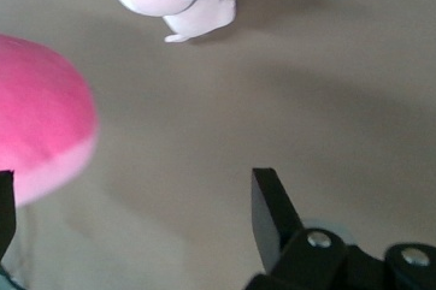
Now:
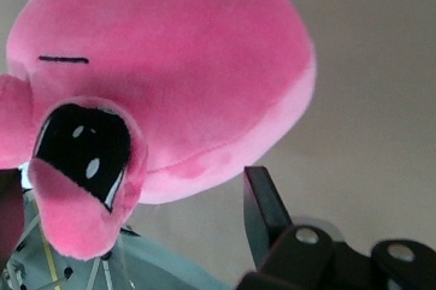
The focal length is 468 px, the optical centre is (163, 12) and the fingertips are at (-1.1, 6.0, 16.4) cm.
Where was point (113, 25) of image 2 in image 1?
out of view
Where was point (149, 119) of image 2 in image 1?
out of view
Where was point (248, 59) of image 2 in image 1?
[48, 125]
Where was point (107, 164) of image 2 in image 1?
out of view
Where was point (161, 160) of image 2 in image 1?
out of view
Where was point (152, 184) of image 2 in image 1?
out of view
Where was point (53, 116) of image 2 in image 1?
out of view
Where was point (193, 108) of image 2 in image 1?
[1, 147]
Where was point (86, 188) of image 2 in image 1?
out of view
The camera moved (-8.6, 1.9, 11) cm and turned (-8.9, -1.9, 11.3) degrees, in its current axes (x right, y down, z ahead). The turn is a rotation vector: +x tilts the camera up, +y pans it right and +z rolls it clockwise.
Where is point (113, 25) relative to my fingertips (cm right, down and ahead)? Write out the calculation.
Match in image 1: out of view, so can't triangulate
Estimated depth ≈ 20.0 cm
Right of the camera = (x - centre x) · depth / focal length = (113 - 163) · 20.0 / 468 = -2.1 cm
Down from the camera = (y - centre y) · depth / focal length = (25 - 12) · 20.0 / 468 = 0.6 cm
Offset = (right, down, depth) - fingertips = (-2.1, 0.6, 20.0) - (-1.1, 6.0, 16.4) = (-1.0, -5.4, 3.6) cm
Is that point where the fingertips would close? no
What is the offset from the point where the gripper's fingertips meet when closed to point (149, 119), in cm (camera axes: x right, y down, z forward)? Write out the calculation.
Match in image 1: out of view, so can't triangulate
Estimated depth ≈ 19.1 cm
Right of the camera = (x - centre x) · depth / focal length = (149 - 163) · 19.1 / 468 = -0.6 cm
Down from the camera = (y - centre y) · depth / focal length = (119 - 12) · 19.1 / 468 = 4.4 cm
Offset = (right, down, depth) - fingertips = (-0.6, 4.4, 19.1) - (-1.1, 6.0, 16.4) = (0.5, -1.6, 2.7) cm
Is that point where the fingertips would close? no
